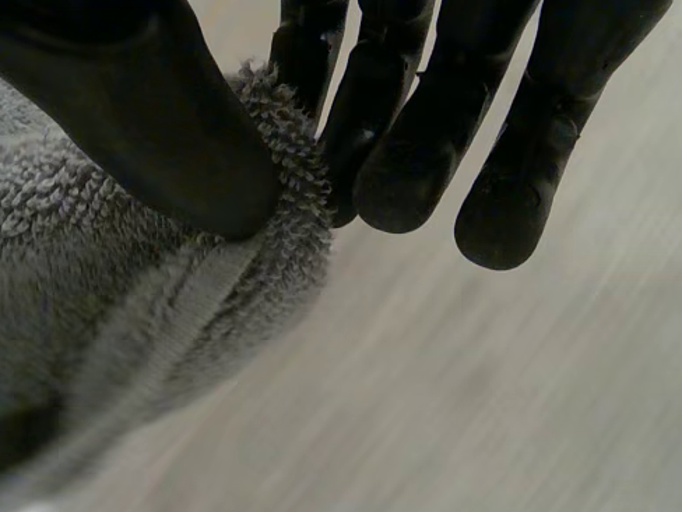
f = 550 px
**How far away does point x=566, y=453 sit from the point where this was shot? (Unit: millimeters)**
473

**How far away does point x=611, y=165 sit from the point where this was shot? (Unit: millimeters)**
545

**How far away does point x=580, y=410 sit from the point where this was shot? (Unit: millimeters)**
481

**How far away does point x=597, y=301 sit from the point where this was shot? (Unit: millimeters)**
507

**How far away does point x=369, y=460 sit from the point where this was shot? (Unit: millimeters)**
509

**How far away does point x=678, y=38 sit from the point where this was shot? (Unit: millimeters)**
571

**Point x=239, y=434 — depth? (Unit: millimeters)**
547

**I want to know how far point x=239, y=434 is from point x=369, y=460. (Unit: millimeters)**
135

